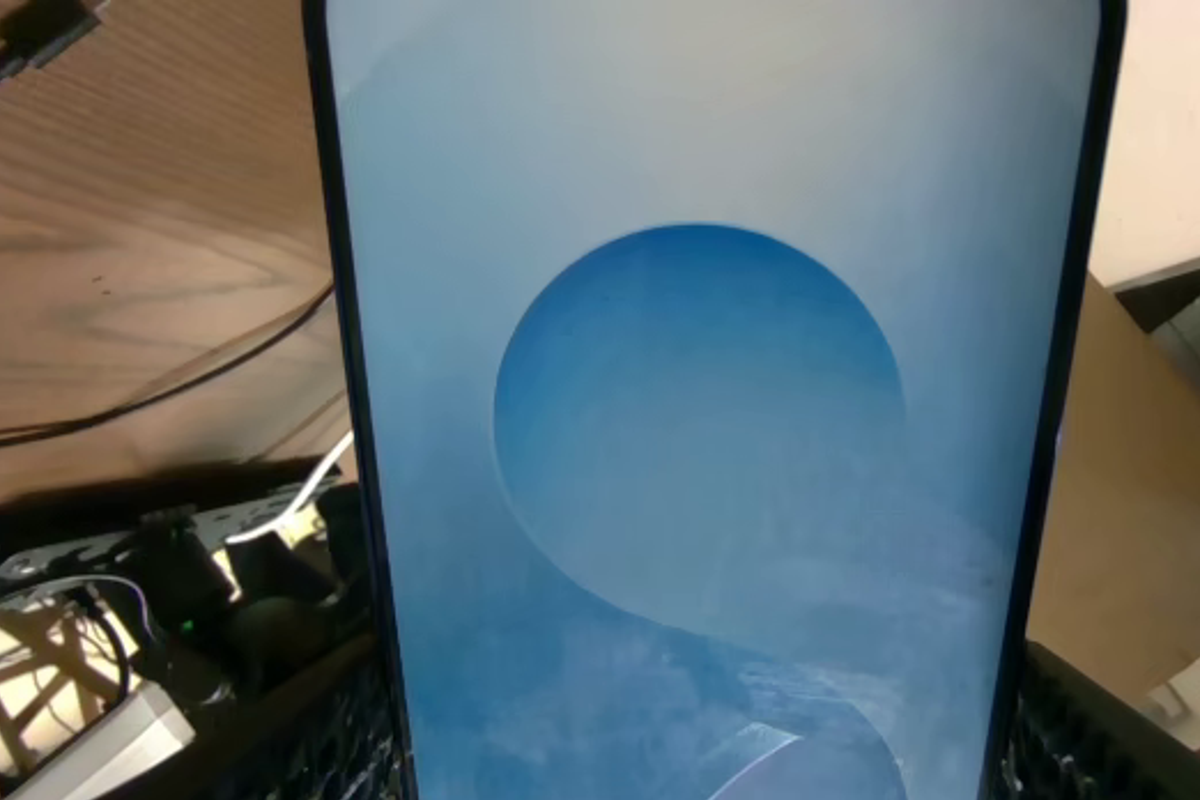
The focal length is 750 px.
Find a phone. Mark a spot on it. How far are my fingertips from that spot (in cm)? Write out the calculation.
Where the fingertips would meet: pixel (696, 678), depth ~ 9.5 cm
Phone: pixel (711, 214), depth ~ 7.5 cm
Ahead = object depth - fingertip depth = 7.5 - 9.5 = -2.0 cm
Right of the fingertips ~ 0.2 cm
Down from the fingertips ~ -5.4 cm
Total distance = sqrt(ahead**2 + right**2 + down**2) = sqrt((-2.0)**2 + 0.2**2 + (-5.4)**2) = 5.8 cm
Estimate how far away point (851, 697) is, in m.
0.090
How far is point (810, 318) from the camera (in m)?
0.078
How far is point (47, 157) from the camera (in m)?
0.253
